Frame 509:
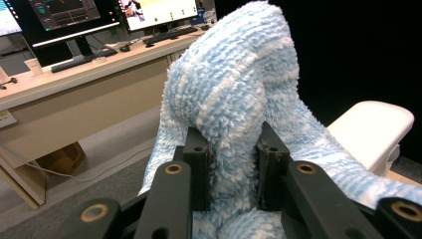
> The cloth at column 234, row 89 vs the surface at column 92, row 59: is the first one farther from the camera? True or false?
false
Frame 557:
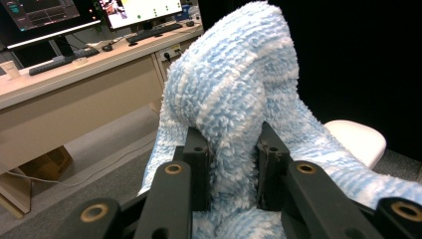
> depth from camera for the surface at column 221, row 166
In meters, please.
Maybe 0.09 metres.
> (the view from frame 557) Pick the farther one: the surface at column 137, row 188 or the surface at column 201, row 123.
I think the surface at column 137, row 188.
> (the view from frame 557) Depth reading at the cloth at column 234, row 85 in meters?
About 0.09 metres from the camera.
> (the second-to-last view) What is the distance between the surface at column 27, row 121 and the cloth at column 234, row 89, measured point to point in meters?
About 1.53 metres, straight-line.
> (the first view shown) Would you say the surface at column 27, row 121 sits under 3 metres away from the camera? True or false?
true
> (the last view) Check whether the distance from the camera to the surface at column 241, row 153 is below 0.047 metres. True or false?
false
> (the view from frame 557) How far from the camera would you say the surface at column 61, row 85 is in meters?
The camera is 1.21 metres from the surface at column 61, row 85.
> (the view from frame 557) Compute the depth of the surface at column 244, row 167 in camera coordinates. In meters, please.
It's 0.09 metres away.
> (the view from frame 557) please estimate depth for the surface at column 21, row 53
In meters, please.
I'd say 3.50 metres.
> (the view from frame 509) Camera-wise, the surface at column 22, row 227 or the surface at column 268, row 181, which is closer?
The surface at column 268, row 181, by the look of it.
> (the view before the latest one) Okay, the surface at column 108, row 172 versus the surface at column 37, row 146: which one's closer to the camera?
Going with the surface at column 37, row 146.
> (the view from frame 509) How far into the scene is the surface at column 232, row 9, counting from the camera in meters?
Around 1.29 metres.
